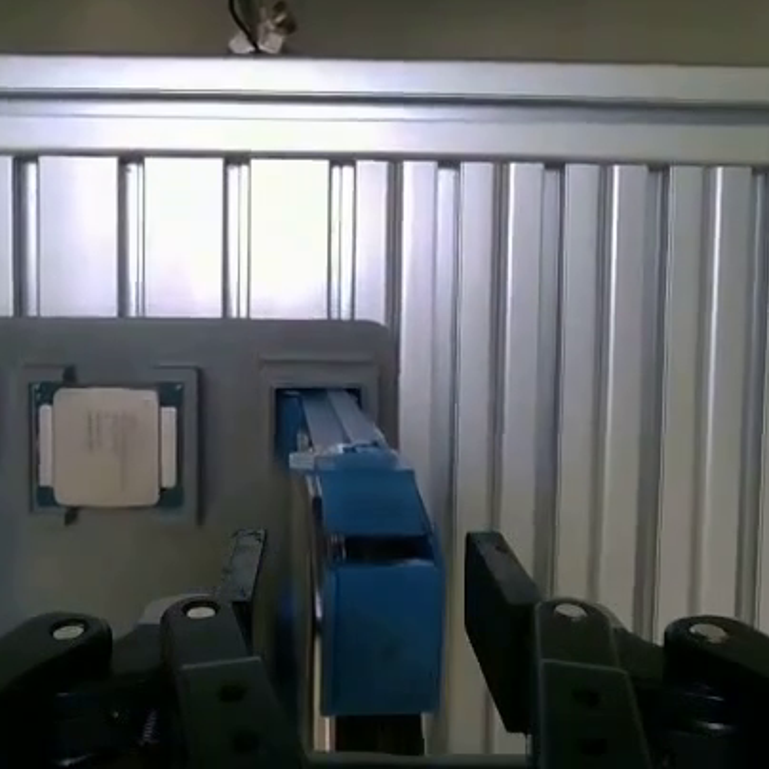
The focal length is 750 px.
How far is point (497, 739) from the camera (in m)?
0.290
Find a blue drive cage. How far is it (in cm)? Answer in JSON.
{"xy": [381, 579], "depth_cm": 12.3}
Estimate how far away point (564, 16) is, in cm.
109.1
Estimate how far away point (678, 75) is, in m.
0.279
